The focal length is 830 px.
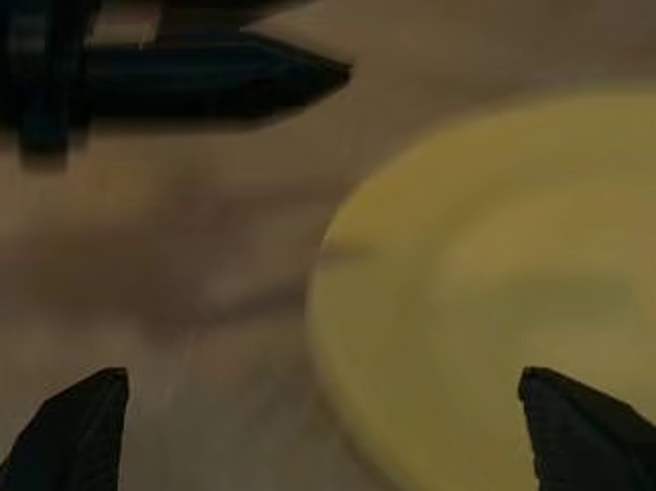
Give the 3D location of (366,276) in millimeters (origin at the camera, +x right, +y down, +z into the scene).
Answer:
(11, 10, 256)

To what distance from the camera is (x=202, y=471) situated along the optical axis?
217 mm

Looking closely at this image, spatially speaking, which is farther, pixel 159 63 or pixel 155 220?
pixel 155 220

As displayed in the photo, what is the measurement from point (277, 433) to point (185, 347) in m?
0.046

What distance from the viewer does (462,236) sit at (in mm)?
277

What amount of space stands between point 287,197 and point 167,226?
0.151 ft

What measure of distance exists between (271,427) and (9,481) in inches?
6.20

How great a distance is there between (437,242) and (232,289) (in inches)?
2.72

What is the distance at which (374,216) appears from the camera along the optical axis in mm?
278

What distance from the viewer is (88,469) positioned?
8.3 cm

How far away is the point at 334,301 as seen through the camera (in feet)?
0.801

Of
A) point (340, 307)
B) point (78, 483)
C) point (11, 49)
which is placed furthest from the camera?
point (340, 307)

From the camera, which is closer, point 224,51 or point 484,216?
point 224,51

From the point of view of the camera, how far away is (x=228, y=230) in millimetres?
299

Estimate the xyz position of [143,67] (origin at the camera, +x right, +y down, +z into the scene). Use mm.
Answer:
(-42, -40, 186)

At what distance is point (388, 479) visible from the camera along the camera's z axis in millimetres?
213

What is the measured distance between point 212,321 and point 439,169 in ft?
0.319

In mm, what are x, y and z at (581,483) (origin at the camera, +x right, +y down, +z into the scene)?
(27, 26, 90)

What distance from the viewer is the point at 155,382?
0.800 ft

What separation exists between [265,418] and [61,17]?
12.0 centimetres

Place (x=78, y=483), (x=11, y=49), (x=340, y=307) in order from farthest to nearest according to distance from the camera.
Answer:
(x=340, y=307)
(x=11, y=49)
(x=78, y=483)

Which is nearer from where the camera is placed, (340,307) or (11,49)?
(11,49)

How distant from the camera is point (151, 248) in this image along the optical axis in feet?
0.967
